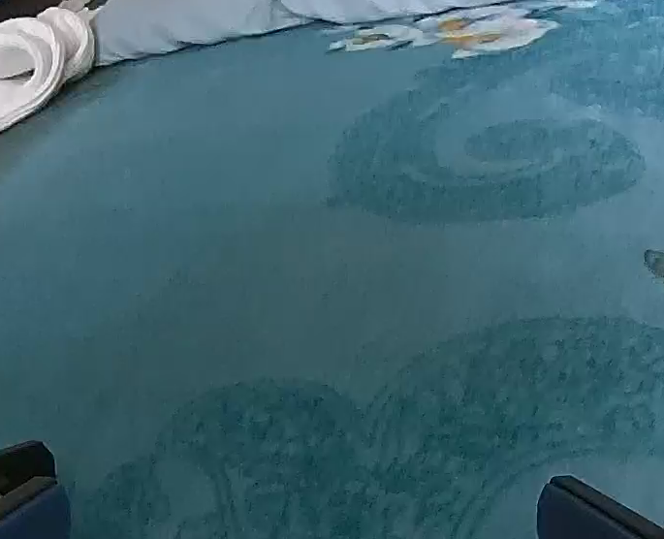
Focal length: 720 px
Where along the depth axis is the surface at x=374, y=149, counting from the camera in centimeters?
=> approximately 37.5 centimetres
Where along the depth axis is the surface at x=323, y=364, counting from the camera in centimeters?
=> approximately 24.9 centimetres
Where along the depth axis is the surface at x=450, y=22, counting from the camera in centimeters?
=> approximately 51.0 centimetres
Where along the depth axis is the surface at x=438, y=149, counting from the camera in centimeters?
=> approximately 35.4 centimetres
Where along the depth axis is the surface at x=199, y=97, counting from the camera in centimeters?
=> approximately 50.9 centimetres
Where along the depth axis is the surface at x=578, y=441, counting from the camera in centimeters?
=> approximately 19.3 centimetres
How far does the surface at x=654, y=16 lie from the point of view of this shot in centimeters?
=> approximately 43.6 centimetres
